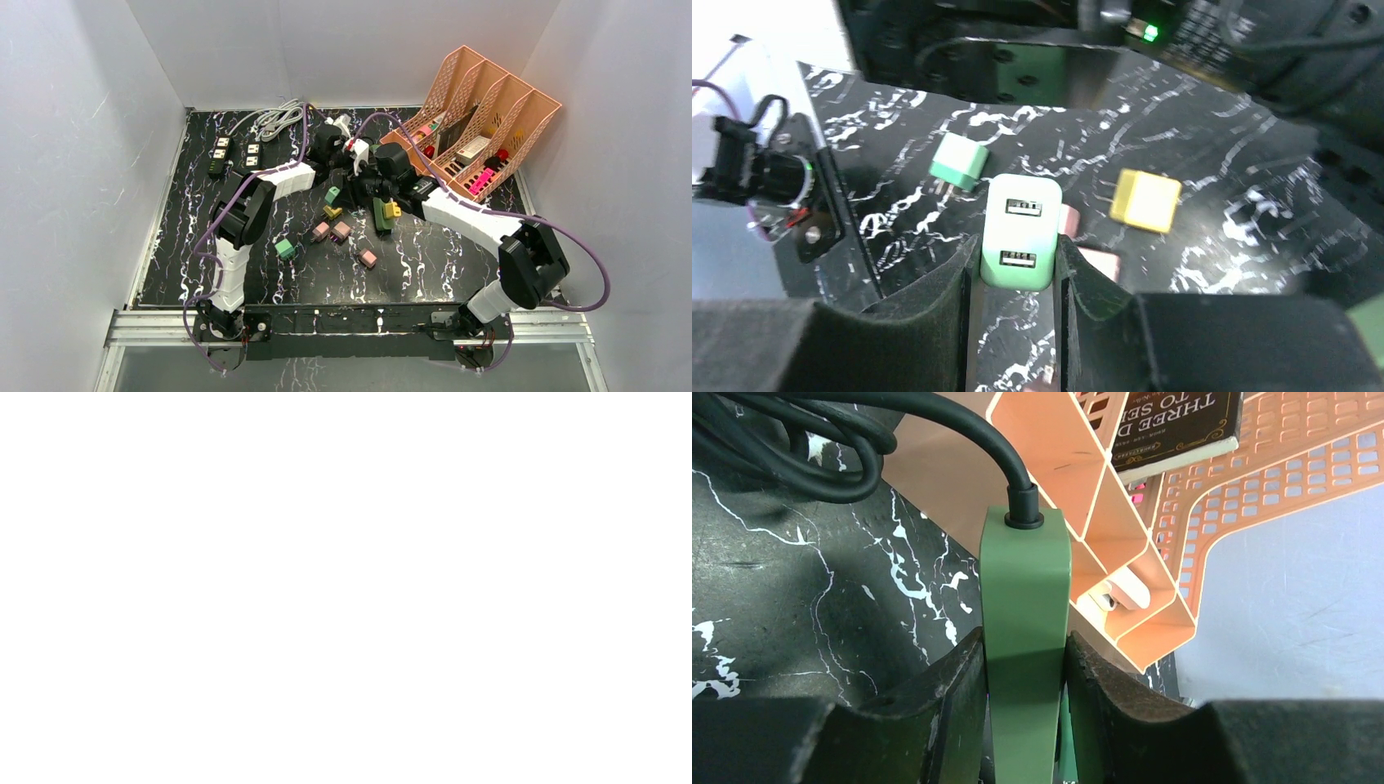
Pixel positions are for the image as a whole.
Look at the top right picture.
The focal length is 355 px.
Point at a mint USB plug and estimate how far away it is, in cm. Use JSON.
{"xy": [1021, 229], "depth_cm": 11.8}
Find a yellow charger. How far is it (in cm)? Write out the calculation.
Location: (1147, 202)
Endpoints: (1114, 192), (1176, 209)
Apparent size = √((1176 − 1114)² + (209 − 192)²) = 64 px
Physical size ≈ 4.6 cm
Distance from the camera = focal length × physical size / apparent size = 355 × 4.6 / 64 = 25.5 cm
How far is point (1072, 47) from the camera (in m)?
0.087
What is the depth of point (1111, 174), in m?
0.305
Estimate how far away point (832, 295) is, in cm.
39.8
